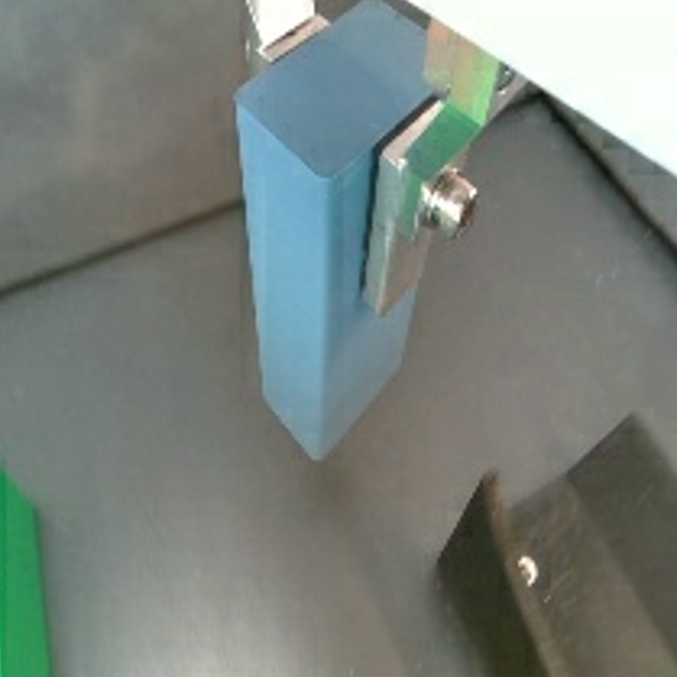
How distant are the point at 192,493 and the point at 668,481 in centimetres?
22.5

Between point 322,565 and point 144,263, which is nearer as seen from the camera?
point 322,565

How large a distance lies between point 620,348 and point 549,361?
4.6 centimetres

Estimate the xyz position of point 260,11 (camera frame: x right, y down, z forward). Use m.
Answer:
(-0.020, -0.062, 0.126)

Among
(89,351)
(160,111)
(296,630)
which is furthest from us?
(160,111)

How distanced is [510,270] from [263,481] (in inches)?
7.45

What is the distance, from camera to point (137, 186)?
316 millimetres

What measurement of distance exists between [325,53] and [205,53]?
220 mm

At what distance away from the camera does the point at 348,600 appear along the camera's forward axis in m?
0.239

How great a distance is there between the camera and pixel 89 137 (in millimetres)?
300

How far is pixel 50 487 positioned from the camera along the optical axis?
0.252m

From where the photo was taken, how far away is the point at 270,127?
0.115 m

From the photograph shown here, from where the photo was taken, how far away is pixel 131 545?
0.242 metres

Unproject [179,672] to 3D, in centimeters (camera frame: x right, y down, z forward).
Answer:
(-7.0, 11.1, 22.0)

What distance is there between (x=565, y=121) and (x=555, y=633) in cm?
29.6

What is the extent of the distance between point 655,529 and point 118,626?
9.78 inches

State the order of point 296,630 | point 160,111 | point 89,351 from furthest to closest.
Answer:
point 160,111, point 89,351, point 296,630

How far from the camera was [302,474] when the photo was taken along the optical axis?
0.869 ft

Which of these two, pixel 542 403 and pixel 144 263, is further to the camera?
pixel 144 263

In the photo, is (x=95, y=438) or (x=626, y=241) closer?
(x=95, y=438)

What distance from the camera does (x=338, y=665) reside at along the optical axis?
8.91 inches

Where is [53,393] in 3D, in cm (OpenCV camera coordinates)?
(-16.1, 2.3, 27.5)

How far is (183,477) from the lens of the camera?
260 mm
